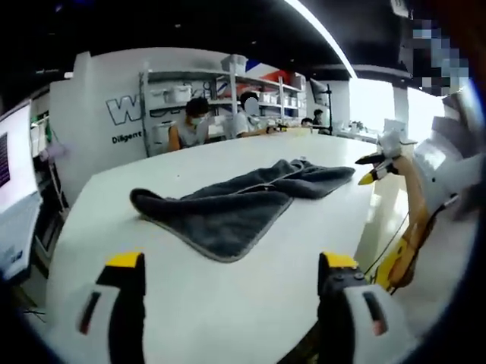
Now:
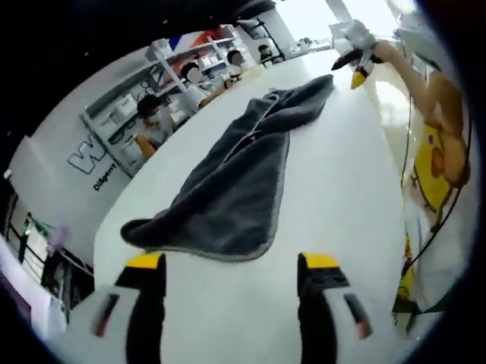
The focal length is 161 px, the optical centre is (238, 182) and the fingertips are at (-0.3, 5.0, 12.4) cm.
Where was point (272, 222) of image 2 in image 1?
[247, 246]
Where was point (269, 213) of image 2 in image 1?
[249, 240]
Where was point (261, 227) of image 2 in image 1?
[239, 246]
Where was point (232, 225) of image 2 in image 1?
[221, 235]
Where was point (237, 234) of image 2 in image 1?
[222, 242]
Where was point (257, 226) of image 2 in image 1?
[237, 243]
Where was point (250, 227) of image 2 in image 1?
[233, 242]
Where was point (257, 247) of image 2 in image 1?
[230, 256]
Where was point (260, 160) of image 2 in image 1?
[262, 205]
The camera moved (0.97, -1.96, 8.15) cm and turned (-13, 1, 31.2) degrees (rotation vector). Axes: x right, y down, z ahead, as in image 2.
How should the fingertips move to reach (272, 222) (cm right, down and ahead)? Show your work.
Match in image 1: (247, 246)
Lens distortion: too large to triangulate
Depth by eye ≈ 18.1 cm
Right of the camera ≈ 3.9 cm
Down from the camera ≈ 4.7 cm
Offset = (right, down, depth) - fingertips = (3.9, 4.7, 18.1) - (-0.3, 5.0, 12.4) = (4.2, -0.3, 5.7) cm
Between the fingers? no
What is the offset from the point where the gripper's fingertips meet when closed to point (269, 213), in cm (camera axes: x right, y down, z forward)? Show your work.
Match in image 1: (249, 240)
Lens distortion: too large to triangulate
Depth by eye ≈ 18.9 cm
Right of the camera ≈ 3.8 cm
Down from the camera ≈ 3.8 cm
Offset = (right, down, depth) - fingertips = (3.8, 3.8, 18.9) - (-0.3, 5.0, 12.4) = (4.1, -1.2, 6.5) cm
Between the fingers? no
